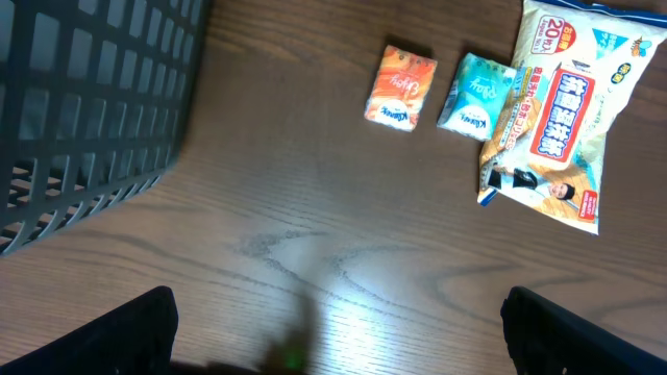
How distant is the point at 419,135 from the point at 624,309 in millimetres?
308

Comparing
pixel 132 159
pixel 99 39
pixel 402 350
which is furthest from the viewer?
pixel 402 350

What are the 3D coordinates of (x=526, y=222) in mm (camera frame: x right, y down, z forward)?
(211, 38, 374)

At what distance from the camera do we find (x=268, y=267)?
1.299ft

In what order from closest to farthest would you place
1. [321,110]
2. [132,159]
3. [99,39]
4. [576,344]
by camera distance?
[576,344]
[99,39]
[132,159]
[321,110]

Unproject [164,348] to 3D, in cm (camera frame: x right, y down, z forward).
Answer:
(-4.7, 4.4, 9.2)

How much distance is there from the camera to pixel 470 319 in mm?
392

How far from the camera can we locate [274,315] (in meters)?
0.403

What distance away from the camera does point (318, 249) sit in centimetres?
39.0

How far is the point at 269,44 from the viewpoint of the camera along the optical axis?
1.192ft

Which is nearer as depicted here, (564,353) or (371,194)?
(564,353)

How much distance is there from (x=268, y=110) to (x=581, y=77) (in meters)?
0.312

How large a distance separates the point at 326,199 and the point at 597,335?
323mm

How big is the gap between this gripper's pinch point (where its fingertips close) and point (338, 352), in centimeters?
35.0

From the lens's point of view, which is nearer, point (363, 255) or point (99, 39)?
point (99, 39)

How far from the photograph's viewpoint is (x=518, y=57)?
1.094 ft

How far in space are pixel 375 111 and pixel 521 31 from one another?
0.167m

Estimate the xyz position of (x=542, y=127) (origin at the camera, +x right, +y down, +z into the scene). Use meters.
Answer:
(0.197, -0.058, 0.321)

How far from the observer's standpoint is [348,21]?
35.6cm

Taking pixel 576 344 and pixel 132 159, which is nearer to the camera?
pixel 576 344

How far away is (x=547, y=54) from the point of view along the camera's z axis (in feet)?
1.035

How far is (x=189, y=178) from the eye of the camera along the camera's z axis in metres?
0.387

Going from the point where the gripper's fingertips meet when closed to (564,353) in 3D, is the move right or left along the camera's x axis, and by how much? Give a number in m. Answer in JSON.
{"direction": "right", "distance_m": 0.046}

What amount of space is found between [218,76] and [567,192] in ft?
1.242

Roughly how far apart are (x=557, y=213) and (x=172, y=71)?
0.385 meters

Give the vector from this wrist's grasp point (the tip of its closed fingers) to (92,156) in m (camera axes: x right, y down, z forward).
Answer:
(-0.156, -0.054, 0.120)

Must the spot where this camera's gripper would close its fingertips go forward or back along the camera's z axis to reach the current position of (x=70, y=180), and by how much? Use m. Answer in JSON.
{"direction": "forward", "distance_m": 0.103}
